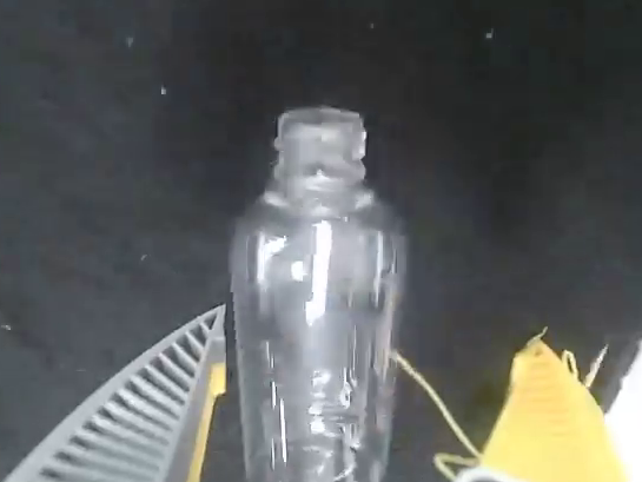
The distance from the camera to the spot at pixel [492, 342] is 168 millimetres.
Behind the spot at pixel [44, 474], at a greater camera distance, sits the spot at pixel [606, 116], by 64 millimetres.
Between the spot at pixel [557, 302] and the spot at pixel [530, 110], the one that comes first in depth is the spot at pixel [530, 110].
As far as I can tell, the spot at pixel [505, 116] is 139 millimetres from the camera.
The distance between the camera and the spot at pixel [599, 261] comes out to 159 millimetres.
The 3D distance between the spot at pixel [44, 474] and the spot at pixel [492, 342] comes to 130 millimetres.
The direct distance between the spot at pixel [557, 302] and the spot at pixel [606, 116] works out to 55 millimetres.
